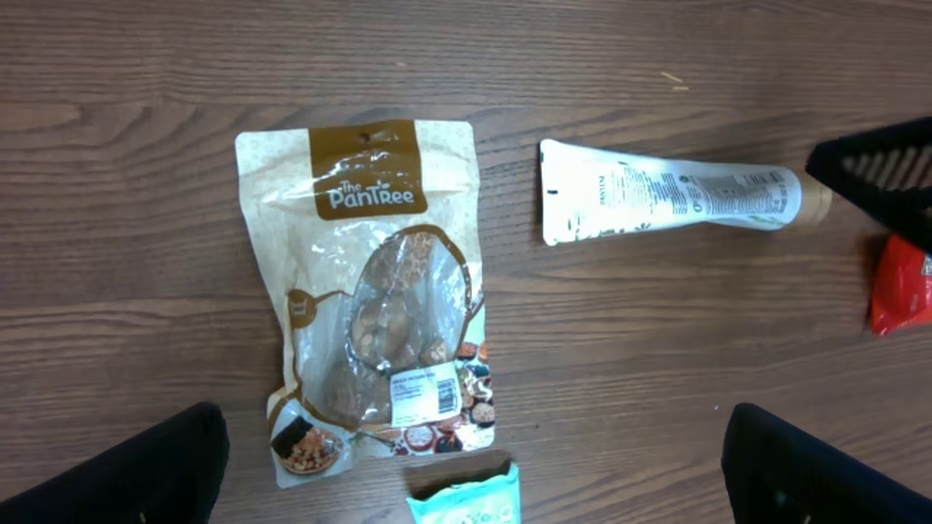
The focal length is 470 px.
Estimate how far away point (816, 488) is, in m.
0.067
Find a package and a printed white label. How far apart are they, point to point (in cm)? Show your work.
Package: pixel (360, 191), depth ~ 29.6 cm
Printed white label: pixel (425, 387), depth ~ 31.5 cm
Difference in the image plane ~ 13.4 cm
Depth difference = 31.5 - 29.6 = 1.9 cm
Distance = sqrt(difference in the image plane**2 + depth difference**2) = sqrt(13.4**2 + 1.9**2) = 13.5 cm
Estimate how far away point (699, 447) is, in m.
0.386
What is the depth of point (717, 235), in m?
0.382
